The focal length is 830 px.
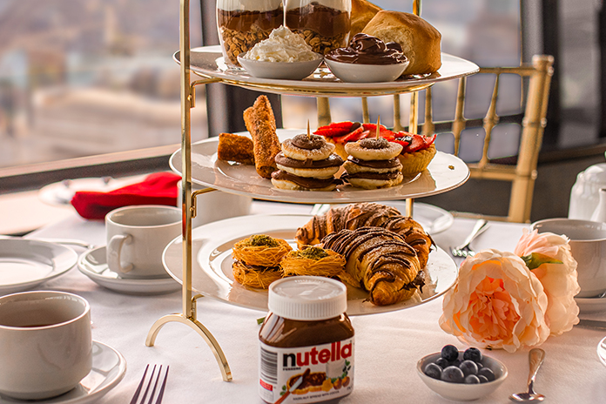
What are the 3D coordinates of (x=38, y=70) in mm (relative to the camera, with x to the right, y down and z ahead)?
(-763, -381, 2342)

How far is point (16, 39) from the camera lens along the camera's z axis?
2295 millimetres

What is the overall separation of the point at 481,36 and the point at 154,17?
124 centimetres

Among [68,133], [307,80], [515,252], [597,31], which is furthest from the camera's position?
[597,31]

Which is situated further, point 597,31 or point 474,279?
point 597,31

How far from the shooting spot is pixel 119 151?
2534 mm

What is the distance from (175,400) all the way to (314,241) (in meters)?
0.32

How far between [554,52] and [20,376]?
2631 millimetres

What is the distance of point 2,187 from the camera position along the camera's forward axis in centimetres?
230

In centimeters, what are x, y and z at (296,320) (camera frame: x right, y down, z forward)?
(-1, 12, 86)

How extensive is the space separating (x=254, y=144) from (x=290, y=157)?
0.12 meters

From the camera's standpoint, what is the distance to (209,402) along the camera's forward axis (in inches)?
35.8

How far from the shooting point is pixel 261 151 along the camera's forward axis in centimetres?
107

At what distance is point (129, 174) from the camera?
247 cm

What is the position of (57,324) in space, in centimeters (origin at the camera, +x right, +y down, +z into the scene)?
(-26, 13, 87)

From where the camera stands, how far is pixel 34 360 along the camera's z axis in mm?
836

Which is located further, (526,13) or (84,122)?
(526,13)

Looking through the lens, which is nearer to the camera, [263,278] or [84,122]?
[263,278]

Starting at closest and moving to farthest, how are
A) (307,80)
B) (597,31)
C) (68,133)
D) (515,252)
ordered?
(307,80)
(515,252)
(68,133)
(597,31)

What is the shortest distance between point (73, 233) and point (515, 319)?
0.85 m

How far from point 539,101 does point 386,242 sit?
3.42 feet

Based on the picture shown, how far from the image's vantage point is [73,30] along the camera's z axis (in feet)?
7.82

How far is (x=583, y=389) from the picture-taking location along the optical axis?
945 millimetres
